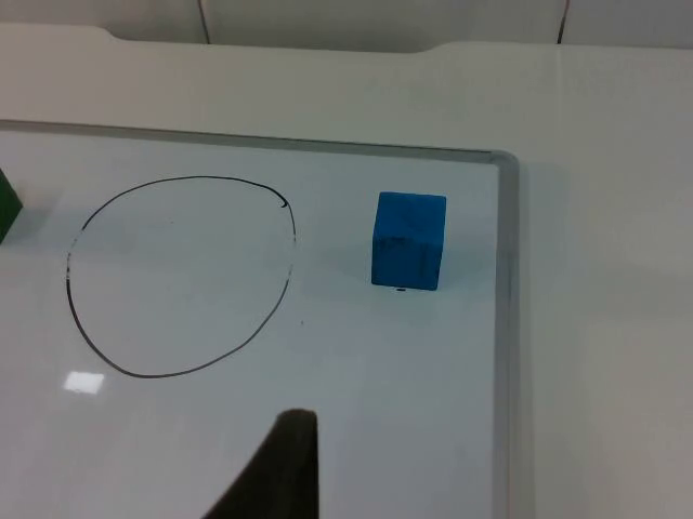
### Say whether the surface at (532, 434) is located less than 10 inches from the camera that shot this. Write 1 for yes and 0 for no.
0

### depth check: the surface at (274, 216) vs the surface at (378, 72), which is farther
surface at (378, 72)

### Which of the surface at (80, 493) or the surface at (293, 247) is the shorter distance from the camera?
surface at (80, 493)

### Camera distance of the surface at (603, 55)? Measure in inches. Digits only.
26.9

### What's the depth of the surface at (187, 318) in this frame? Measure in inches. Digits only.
18.8

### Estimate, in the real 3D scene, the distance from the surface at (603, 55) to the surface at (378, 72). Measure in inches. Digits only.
9.1

